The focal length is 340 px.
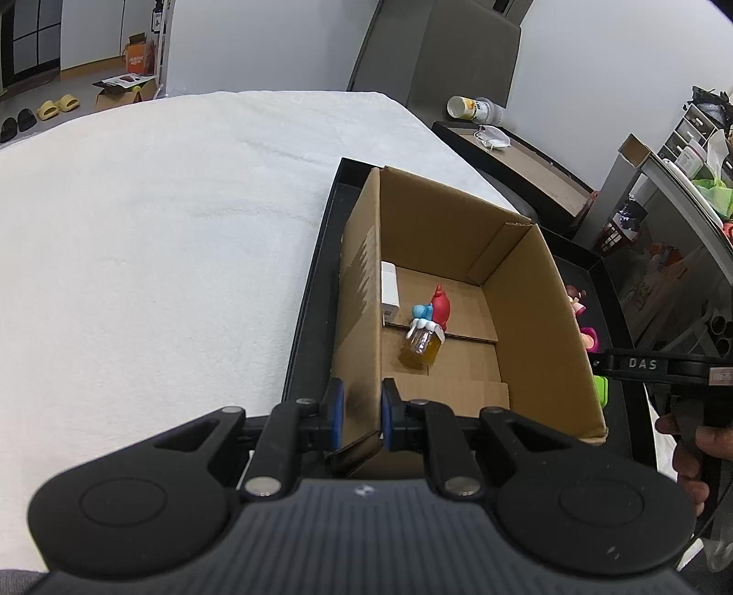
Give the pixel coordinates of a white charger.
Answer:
(389, 293)

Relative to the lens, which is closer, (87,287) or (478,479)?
(478,479)

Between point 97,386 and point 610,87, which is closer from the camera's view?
point 97,386

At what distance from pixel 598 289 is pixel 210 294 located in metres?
0.522

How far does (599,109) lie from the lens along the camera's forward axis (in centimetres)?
67.1

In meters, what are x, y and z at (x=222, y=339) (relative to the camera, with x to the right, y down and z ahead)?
(-0.105, 0.026, 0.240)

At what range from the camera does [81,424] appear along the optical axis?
163 mm

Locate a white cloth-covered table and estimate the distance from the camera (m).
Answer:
[160,251], 0.268 m

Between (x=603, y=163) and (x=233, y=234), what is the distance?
0.965 m

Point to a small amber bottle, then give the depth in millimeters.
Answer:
[419, 345], 255 millimeters

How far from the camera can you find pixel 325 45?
50.61 inches

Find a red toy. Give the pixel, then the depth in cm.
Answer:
(440,306), 26.5 cm

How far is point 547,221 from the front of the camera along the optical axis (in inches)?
22.84

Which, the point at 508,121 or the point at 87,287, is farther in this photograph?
the point at 508,121

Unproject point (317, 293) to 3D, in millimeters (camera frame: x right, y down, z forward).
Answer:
(-38, -9, 285)

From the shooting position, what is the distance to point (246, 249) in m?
0.300

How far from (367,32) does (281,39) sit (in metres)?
0.443

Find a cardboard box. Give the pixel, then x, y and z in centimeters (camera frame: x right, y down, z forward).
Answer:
[527, 293], at (14.3, -1.0, 27.5)

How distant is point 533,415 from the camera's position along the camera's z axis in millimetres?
233

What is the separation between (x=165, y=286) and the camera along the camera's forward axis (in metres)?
0.250

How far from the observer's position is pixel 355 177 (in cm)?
39.2

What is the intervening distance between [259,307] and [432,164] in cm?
39.3
